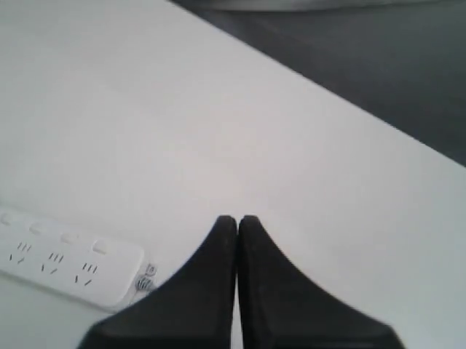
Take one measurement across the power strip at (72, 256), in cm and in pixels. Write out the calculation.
Real span ≈ 6.9 cm
Endpoints: (62, 293), (80, 230)
Span in the image = √((80 - 62)² + (293 - 230)²) = 66 px
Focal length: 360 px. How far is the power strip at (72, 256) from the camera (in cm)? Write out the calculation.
Depth = focal length · real span / span in the image = 360 · 6.9 / 66 = 37.6 cm
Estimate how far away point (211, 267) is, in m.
0.082
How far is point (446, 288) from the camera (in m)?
0.371
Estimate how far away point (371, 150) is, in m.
0.488
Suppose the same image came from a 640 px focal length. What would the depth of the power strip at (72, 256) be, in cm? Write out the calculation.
Depth = focal length · real span / span in the image = 640 · 6.9 / 66 = 66.9 cm
